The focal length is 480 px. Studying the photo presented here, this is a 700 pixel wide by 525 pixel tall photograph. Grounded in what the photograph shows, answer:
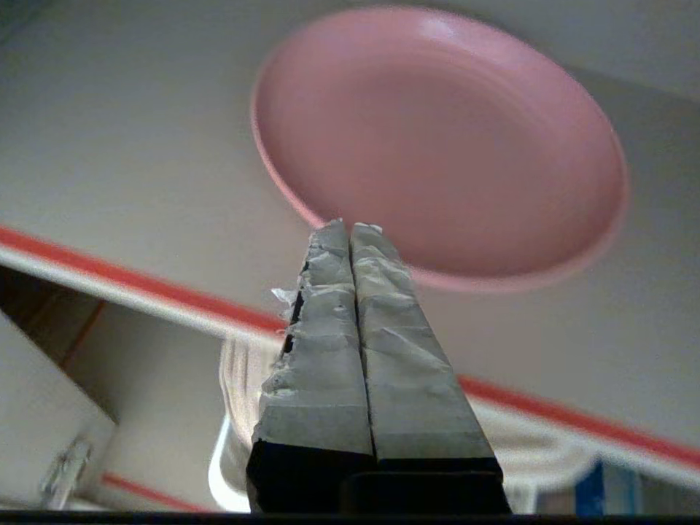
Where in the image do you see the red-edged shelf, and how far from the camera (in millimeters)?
[133, 277], 205 millimeters

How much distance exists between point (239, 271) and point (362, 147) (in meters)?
0.099

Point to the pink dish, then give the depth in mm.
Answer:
(439, 146), 276 mm

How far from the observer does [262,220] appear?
232mm

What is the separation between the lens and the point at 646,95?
0.349 metres

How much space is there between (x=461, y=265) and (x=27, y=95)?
0.241m

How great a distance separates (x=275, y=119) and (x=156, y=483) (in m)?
0.470

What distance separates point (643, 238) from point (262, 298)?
0.699 ft

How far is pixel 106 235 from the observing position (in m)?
0.211

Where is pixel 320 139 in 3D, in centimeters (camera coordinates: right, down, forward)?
(-1.6, -6.6, 25.6)

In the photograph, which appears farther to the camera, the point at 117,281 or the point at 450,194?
the point at 450,194

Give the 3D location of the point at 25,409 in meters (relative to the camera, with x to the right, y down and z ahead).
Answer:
(-0.240, 0.109, 0.330)

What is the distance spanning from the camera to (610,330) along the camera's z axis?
0.794 ft

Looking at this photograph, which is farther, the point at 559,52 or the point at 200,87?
the point at 559,52

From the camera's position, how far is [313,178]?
0.239 m

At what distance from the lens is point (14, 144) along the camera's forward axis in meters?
0.223

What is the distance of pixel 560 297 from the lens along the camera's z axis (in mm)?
246

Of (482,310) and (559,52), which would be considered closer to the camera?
(482,310)

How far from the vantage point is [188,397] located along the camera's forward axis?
0.578 m
